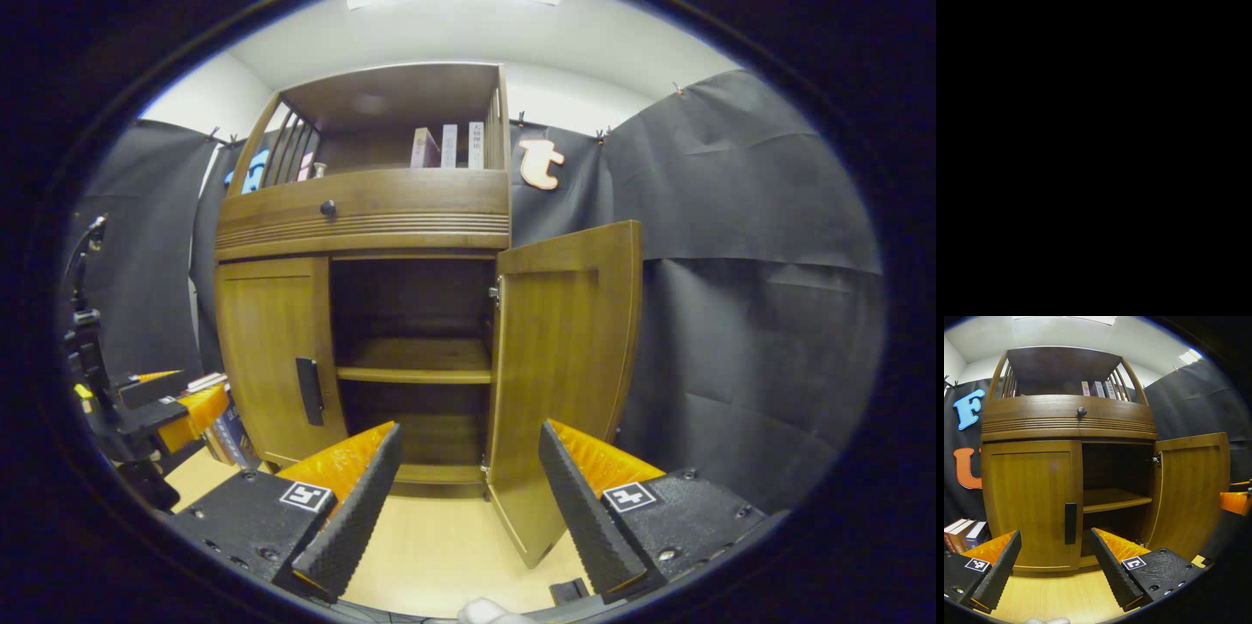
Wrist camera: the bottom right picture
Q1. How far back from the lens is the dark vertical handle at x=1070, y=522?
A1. 31.8 cm.

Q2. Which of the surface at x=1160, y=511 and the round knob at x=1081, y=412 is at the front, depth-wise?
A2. The round knob at x=1081, y=412.

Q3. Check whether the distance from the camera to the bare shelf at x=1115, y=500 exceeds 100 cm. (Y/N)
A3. N.

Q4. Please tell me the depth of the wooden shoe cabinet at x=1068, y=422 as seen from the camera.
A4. 32.9 cm.

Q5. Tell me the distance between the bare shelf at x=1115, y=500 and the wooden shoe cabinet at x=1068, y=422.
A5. 31.4 cm.

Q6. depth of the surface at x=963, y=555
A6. 4.6 cm.

